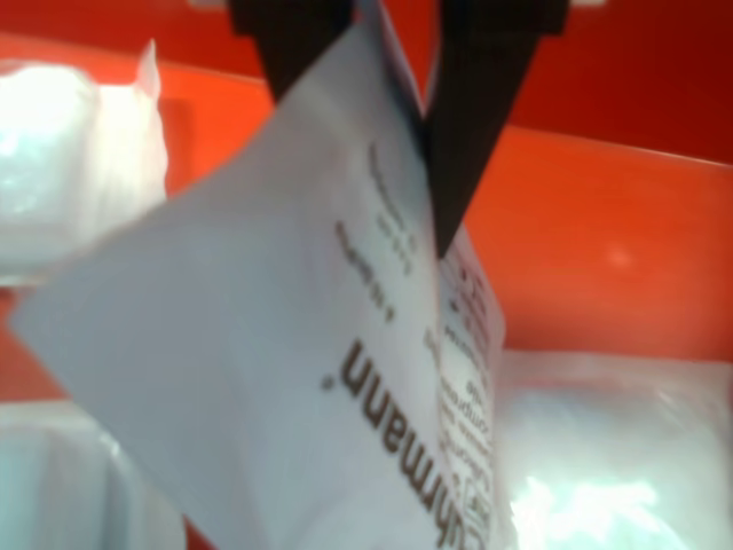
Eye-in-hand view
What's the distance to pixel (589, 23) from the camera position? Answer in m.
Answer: 0.167 m
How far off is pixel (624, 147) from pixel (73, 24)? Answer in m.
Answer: 0.169 m
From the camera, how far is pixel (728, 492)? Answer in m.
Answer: 0.133 m
